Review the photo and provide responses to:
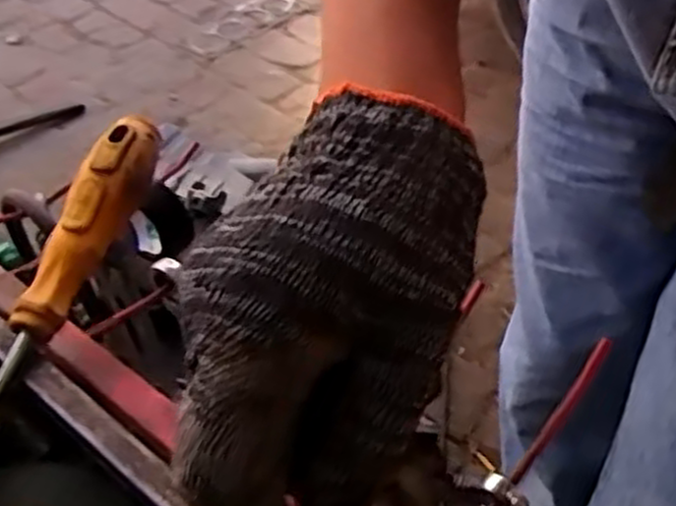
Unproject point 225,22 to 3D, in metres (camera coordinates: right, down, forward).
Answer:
(-0.294, -0.617, 2.021)

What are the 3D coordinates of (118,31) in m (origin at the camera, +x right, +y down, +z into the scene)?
(-0.572, -0.586, 2.028)

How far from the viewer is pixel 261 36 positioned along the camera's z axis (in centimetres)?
195.3

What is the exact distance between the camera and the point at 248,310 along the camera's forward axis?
0.198 m

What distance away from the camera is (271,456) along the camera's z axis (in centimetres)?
20.5

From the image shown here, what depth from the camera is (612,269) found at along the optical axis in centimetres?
54.9

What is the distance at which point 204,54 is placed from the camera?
6.311 feet

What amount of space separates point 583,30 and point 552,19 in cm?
2.7

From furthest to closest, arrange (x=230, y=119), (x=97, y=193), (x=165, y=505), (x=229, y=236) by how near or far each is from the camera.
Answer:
(x=230, y=119) → (x=97, y=193) → (x=165, y=505) → (x=229, y=236)

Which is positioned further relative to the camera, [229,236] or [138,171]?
[138,171]

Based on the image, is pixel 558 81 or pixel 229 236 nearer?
pixel 229 236

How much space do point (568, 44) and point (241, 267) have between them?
0.349 meters

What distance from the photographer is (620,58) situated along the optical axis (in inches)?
17.77

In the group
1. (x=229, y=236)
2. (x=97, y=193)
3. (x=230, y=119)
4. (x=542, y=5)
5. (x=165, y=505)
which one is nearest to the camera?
(x=229, y=236)

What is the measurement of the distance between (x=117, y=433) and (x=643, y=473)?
41.0cm

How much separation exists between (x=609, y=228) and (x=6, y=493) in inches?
15.85

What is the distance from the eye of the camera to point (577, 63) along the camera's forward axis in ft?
1.549

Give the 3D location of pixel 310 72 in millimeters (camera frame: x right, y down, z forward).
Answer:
(-65, -445, 1858)

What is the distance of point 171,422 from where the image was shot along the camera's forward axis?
1.008ft

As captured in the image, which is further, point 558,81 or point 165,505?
point 558,81

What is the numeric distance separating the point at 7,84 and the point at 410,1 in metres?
1.874

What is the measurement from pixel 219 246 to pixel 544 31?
1.163ft

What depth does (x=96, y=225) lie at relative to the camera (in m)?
0.330
